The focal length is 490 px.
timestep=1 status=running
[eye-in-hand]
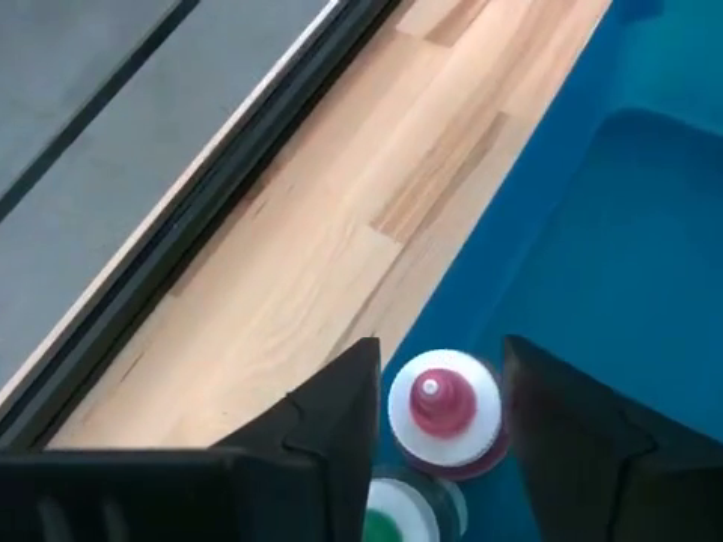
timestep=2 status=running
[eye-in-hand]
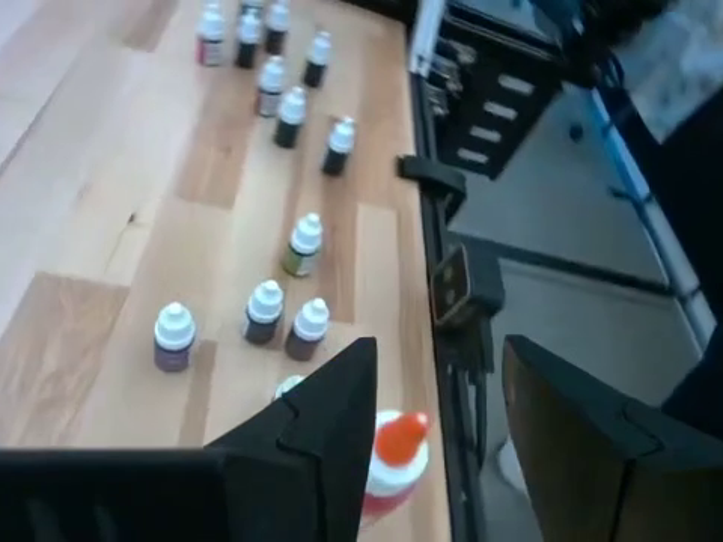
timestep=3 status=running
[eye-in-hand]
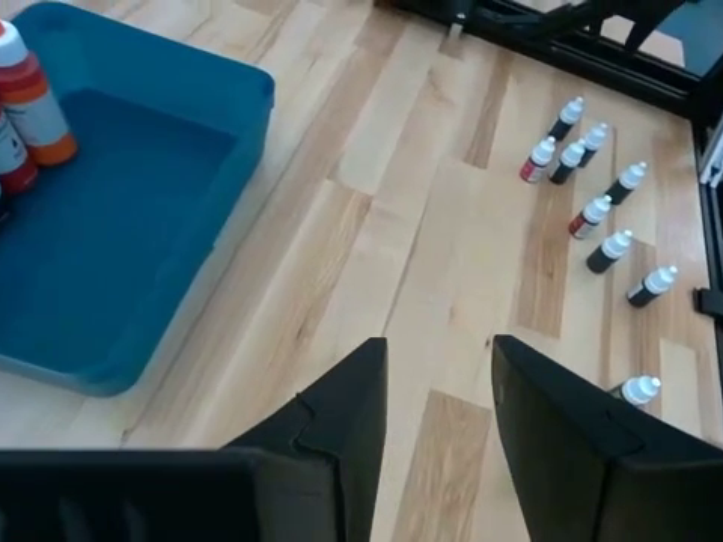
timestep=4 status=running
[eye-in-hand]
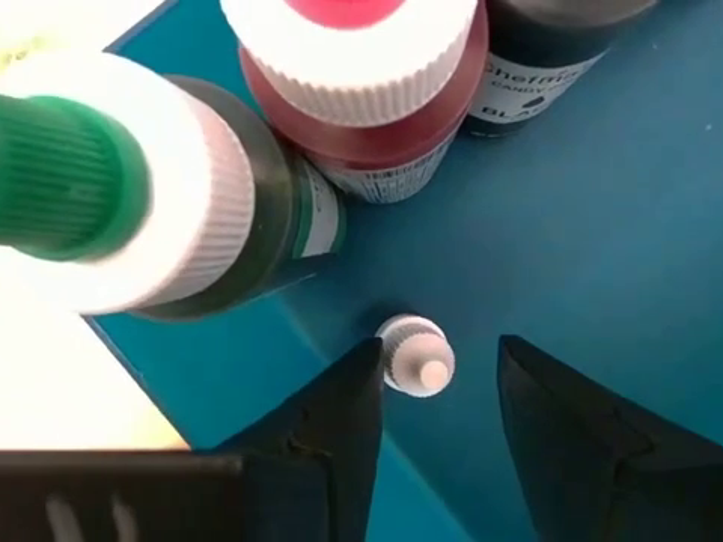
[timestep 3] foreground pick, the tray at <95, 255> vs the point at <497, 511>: the point at <497, 511>
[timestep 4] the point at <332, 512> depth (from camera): 6 cm
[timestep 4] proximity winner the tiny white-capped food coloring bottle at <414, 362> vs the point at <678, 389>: the tiny white-capped food coloring bottle at <414, 362>
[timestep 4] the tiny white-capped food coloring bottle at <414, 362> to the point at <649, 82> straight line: 11 cm
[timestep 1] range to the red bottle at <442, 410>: 11 cm
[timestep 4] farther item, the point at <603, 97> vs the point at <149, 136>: the point at <603, 97>
